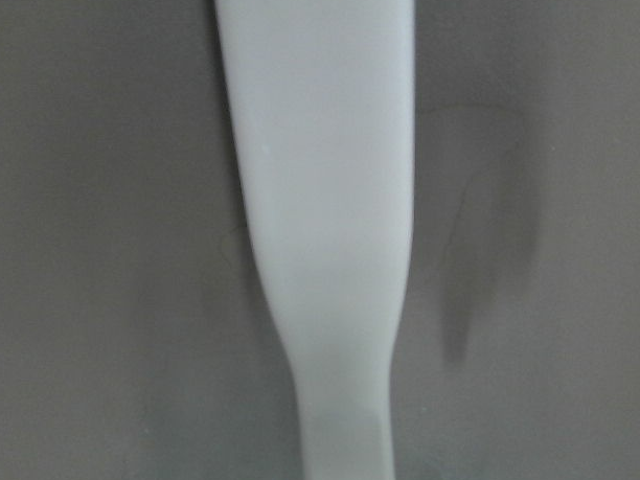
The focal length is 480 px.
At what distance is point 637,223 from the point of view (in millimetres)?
168

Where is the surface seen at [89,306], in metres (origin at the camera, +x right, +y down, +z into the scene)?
(-0.079, 0.023, 0.167)

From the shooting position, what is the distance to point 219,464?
0.193 metres

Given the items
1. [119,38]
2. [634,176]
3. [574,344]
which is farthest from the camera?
[574,344]

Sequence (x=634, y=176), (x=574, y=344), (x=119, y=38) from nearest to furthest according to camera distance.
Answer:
(x=119, y=38) → (x=634, y=176) → (x=574, y=344)

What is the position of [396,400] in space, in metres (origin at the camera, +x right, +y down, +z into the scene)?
(0.030, 0.062, 0.186)

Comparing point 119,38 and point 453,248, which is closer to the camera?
point 119,38

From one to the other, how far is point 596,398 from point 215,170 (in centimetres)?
17.2

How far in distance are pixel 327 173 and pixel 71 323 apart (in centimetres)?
10.4

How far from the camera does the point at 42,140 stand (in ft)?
0.483

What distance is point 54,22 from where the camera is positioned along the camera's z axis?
0.449 ft

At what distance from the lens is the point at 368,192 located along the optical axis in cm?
14.9

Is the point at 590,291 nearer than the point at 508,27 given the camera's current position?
No

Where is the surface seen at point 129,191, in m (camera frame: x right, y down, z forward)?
(-0.061, -0.015, 0.154)

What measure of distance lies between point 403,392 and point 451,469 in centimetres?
4.6

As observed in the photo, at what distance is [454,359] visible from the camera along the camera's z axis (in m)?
0.182

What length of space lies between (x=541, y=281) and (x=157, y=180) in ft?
0.448

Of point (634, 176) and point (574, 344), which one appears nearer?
point (634, 176)

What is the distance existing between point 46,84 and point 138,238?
5.3 cm

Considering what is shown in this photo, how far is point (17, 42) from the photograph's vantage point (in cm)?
13.8

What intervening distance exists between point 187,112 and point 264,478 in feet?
0.477

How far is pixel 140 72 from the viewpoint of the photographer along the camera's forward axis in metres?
0.143

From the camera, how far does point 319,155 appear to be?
0.472 feet
